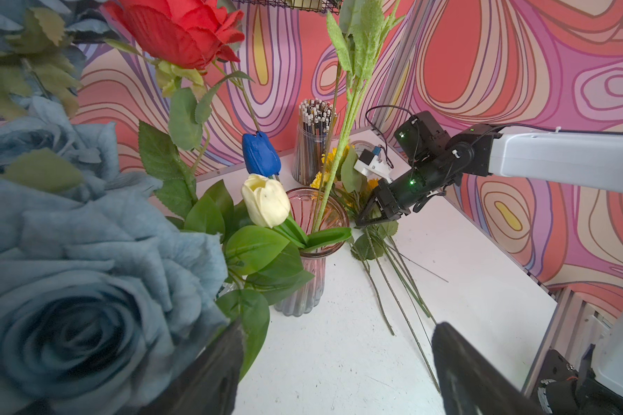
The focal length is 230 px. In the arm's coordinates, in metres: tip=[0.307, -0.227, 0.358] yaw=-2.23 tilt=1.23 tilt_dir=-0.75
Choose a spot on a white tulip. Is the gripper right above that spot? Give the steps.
White tulip: pixel (264, 195)
Where the gripper would land: (279, 407)
Offset right in the image ≈ -0.047 m
Offset up in the image ≈ 0.094 m
Image right, in the arm's axes = (cos(yaw), sin(yaw)) = (cos(-2.23), sin(-2.23)) = (-0.612, -0.790)
Image up, in the arm's axes = (-sin(yaw), cos(yaw)) = (0.790, -0.612)
Move = offset right × image right + offset up × image up = -0.047 × (-0.612, -0.790) + 0.094 × (0.790, -0.612) = (0.103, -0.020) m
Goal = tip + move = (0.307, -0.227) + (0.103, -0.020) = (0.410, -0.247) m
Distance to move = √(0.103² + (-0.020)²) = 0.105 m
Lined up (within 0.02 m)? 0.105 ≥ 0.02, so no
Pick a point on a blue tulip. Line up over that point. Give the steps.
Blue tulip: pixel (262, 159)
Where the gripper would land: (279, 407)
Offset right in the image ≈ -0.060 m
Offset up in the image ≈ 0.151 m
Image right, in the arm's axes = (cos(yaw), sin(yaw)) = (cos(-2.23), sin(-2.23)) = (-0.612, -0.790)
Image up, in the arm's axes = (-sin(yaw), cos(yaw)) = (0.790, -0.612)
Move = offset right × image right + offset up × image up = -0.060 × (-0.612, -0.790) + 0.151 × (0.790, -0.612) = (0.156, -0.045) m
Goal = tip + move = (0.307, -0.227) + (0.156, -0.045) = (0.463, -0.272) m
Distance to move = √(0.156² + (-0.045)²) = 0.162 m
Lined up before moving (within 0.02 m)? 0.162 ≥ 0.02, so no
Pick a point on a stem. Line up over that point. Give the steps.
Stem: pixel (381, 270)
Where the gripper would land: (279, 407)
Offset right in the image ≈ 0.182 m
Offset up in the image ≈ 0.218 m
Image right, in the arm's axes = (cos(yaw), sin(yaw)) = (cos(-2.23), sin(-2.23)) = (-0.612, -0.790)
Image up, in the arm's axes = (-sin(yaw), cos(yaw)) = (0.790, -0.612)
Move = offset right × image right + offset up × image up = 0.182 × (-0.612, -0.790) + 0.218 × (0.790, -0.612) = (0.061, -0.277) m
Goal = tip + move = (0.307, -0.227) + (0.061, -0.277) = (0.368, -0.504) m
Distance to move = √(0.061² + (-0.277)²) = 0.284 m
Lined up before moving (within 0.02 m)? 0.284 ≥ 0.02, so no
